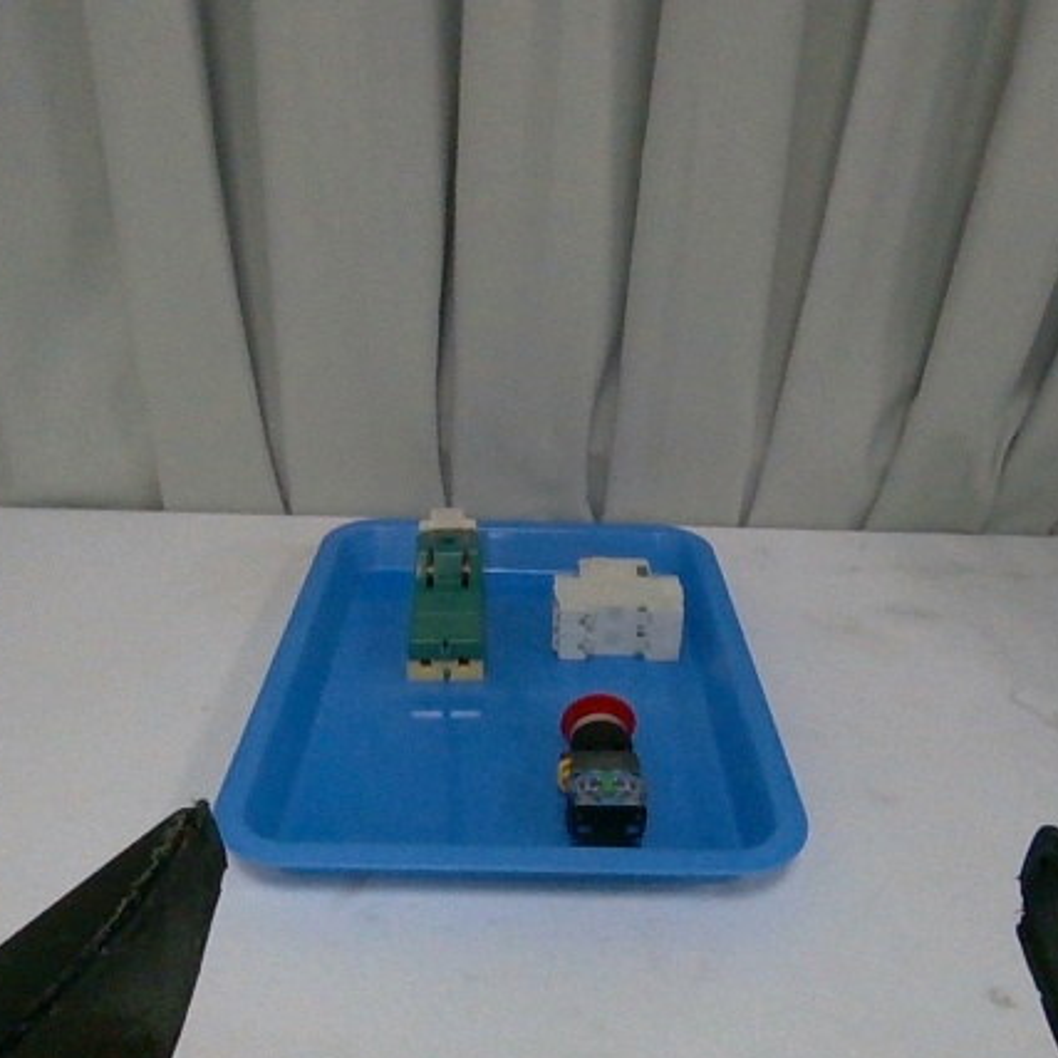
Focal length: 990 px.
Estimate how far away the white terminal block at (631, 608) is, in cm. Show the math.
Actual size ~ 7.5 cm
Edges: (553, 607), (682, 610)
Size in the image = sqrt((682 - 553)**2 + (610 - 607)**2) = 129 px
Distance from the camera = focal length * actual size / size in the image = 990 * 7.5 / 129 = 57.6 cm
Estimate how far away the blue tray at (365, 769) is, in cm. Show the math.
Actual size ~ 25.8 cm
Edges: (261, 694), (766, 705)
Size in the image = sqrt((766 - 261)**2 + (705 - 694)**2) = 505 px
Distance from the camera = focal length * actual size / size in the image = 990 * 25.8 / 505 = 50.6 cm
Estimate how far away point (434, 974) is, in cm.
39.8
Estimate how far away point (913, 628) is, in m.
0.64
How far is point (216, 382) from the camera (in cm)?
68.1
